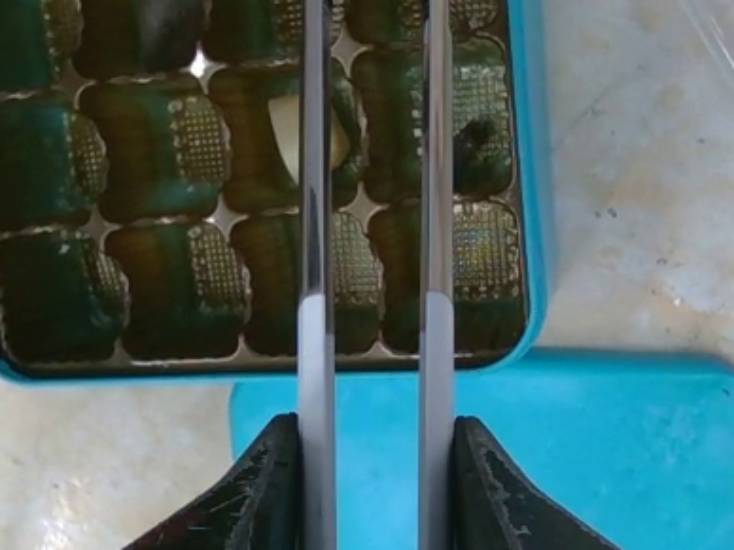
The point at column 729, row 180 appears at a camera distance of 10 inches.
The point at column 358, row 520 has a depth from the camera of 12 inches.
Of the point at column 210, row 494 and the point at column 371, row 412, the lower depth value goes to the point at column 210, row 494.
